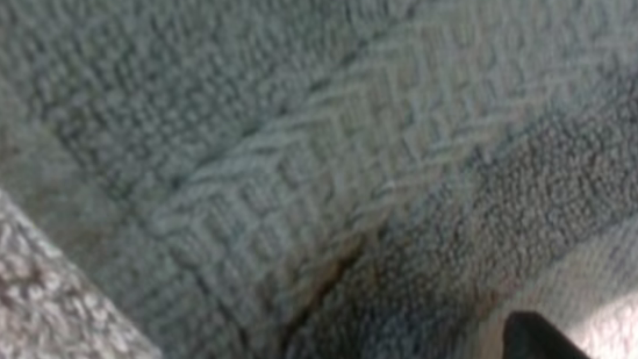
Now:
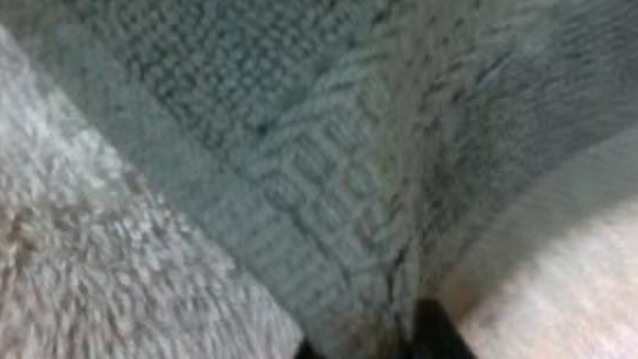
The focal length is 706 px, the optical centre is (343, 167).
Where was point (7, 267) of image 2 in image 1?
out of view
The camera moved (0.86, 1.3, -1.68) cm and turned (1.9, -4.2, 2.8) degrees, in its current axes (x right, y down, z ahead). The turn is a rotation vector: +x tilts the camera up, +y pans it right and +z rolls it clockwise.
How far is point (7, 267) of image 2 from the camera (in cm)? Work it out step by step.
Same point in image 1: out of view, so can't triangulate
Estimated depth ≈ 10.7 cm
